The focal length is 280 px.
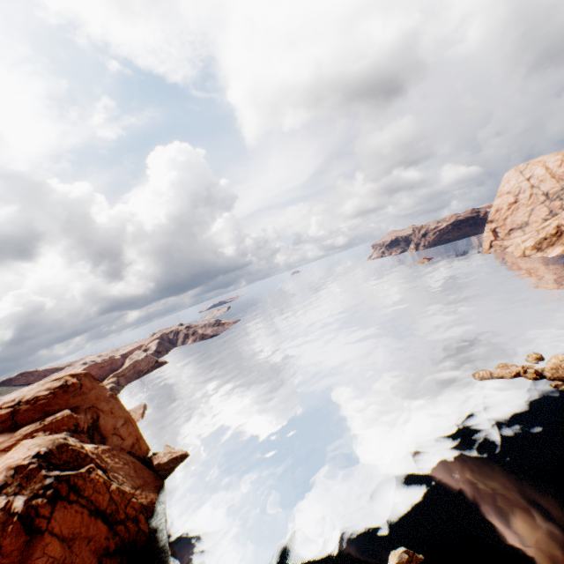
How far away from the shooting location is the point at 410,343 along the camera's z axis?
58.1 metres

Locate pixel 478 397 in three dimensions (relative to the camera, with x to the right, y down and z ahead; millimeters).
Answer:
(25275, 14871, 36188)

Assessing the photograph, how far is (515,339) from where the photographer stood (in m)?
45.9

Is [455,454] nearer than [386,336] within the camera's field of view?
Yes

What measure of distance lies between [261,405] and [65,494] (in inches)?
1294

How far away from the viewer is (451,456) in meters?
29.4

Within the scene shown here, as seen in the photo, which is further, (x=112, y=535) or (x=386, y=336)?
(x=386, y=336)

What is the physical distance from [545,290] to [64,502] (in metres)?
84.9

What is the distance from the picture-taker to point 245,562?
26391 millimetres

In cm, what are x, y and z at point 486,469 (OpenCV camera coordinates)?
(1940, 1781, 2681)

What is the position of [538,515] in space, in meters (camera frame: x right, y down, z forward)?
(19.77, 18.07, 21.78)

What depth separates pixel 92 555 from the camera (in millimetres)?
26156

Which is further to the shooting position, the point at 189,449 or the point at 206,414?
the point at 206,414

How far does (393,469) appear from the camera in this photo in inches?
1199

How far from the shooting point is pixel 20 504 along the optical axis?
79.2 feet

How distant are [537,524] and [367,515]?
42.5ft

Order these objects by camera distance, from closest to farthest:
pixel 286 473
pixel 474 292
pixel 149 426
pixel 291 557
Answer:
pixel 291 557, pixel 286 473, pixel 149 426, pixel 474 292

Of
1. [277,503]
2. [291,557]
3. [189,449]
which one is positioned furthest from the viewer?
[189,449]

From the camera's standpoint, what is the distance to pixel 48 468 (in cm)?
2817

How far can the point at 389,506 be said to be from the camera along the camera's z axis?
26672 mm

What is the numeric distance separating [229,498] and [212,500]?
8.05 feet

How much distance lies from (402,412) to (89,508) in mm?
37359

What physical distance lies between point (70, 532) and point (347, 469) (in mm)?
27579
